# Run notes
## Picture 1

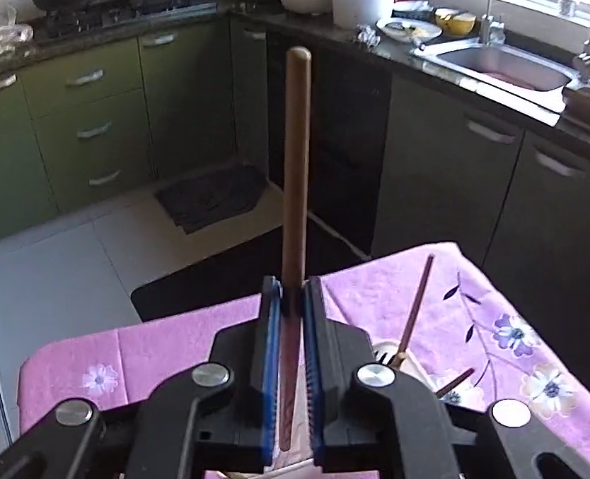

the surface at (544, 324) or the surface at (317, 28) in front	the surface at (544, 324)
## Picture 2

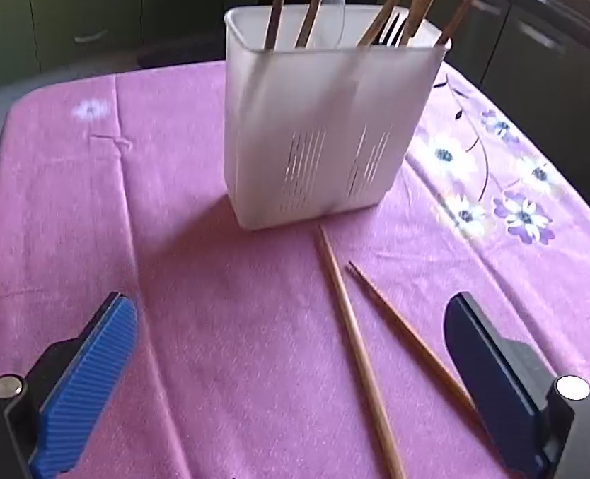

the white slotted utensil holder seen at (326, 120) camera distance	11 in
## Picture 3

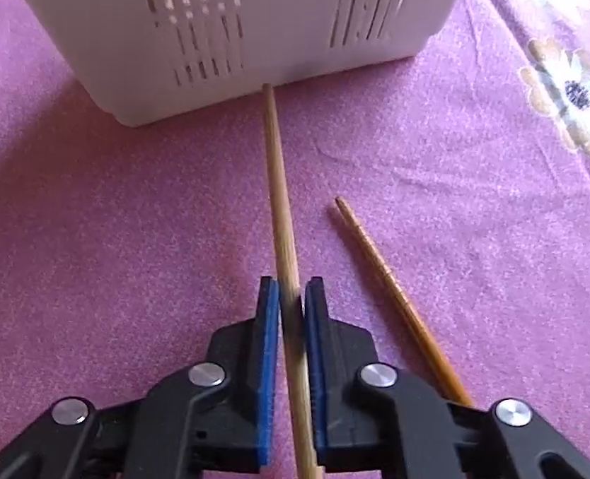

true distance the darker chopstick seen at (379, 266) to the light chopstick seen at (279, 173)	2 in
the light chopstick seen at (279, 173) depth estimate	5 in
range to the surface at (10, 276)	6 in
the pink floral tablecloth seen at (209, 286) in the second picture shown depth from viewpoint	12 in
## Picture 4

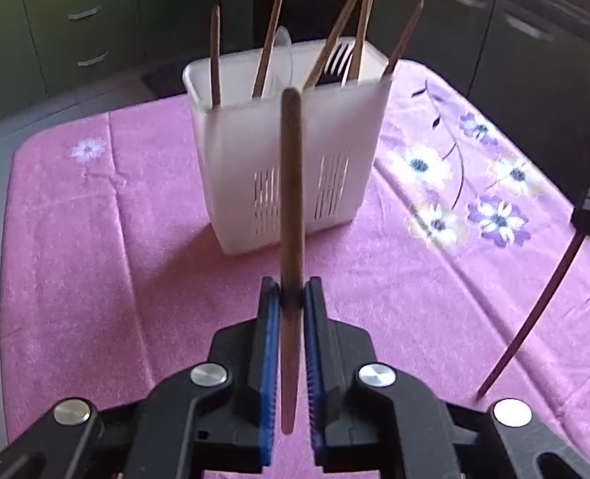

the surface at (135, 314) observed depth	13 in
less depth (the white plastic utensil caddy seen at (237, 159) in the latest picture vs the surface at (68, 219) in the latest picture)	the white plastic utensil caddy seen at (237, 159) in the latest picture
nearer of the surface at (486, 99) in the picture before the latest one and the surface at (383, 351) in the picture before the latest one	the surface at (383, 351) in the picture before the latest one
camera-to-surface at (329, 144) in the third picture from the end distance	11 in
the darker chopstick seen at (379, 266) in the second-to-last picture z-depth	6 in
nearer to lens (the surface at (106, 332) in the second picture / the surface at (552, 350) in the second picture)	the surface at (106, 332) in the second picture
